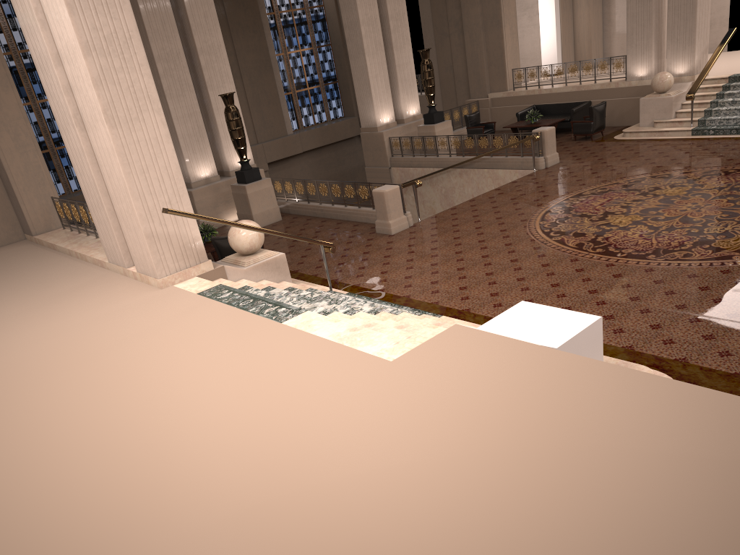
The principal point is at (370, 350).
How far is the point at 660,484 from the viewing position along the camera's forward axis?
3.23m

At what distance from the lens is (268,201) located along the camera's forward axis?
14.1 m

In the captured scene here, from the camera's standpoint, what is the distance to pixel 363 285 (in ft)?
31.3

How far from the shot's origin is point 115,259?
8.77 m

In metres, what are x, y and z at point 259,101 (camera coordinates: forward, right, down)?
(22.36, -3.90, -8.75)

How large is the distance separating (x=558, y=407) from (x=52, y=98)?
24.3 ft

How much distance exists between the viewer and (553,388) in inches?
166

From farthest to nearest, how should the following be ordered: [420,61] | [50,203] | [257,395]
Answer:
[420,61] → [50,203] → [257,395]

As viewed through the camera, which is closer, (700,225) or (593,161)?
(700,225)

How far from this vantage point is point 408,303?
8593mm

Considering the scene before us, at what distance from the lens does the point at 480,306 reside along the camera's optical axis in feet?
26.5

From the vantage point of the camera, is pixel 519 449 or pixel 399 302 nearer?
pixel 519 449

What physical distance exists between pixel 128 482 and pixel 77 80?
17.0ft

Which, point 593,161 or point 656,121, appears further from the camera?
point 656,121

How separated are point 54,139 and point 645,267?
58.0ft

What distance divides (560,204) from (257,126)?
14275 mm

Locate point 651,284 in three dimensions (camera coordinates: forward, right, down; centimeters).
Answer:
(773, 342, -80)

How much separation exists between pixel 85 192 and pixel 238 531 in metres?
6.69

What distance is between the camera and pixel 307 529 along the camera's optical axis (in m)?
3.41

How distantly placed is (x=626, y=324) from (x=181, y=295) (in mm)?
5055

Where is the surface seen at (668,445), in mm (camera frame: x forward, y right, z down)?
(3491, 1638, 520)

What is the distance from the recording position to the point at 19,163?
11.6m

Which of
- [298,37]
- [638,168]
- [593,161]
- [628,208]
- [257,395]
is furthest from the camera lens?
[298,37]
